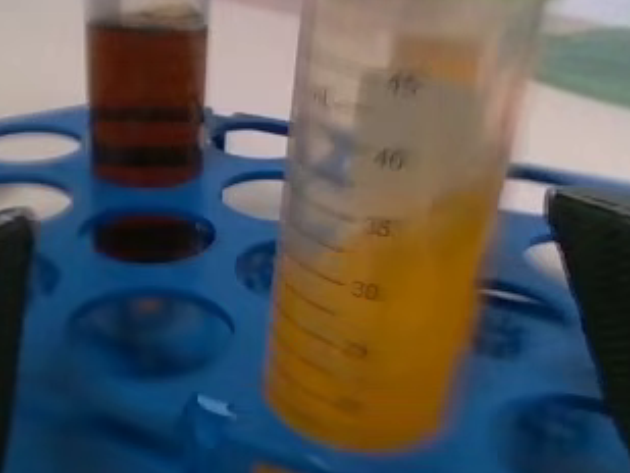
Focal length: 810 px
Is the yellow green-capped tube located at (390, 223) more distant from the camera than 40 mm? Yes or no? yes
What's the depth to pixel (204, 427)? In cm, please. 10.9 cm
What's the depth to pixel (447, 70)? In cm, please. 9.2 cm
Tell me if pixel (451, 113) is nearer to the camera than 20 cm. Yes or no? yes
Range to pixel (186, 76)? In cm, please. 17.5 cm
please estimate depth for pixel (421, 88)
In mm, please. 93 mm
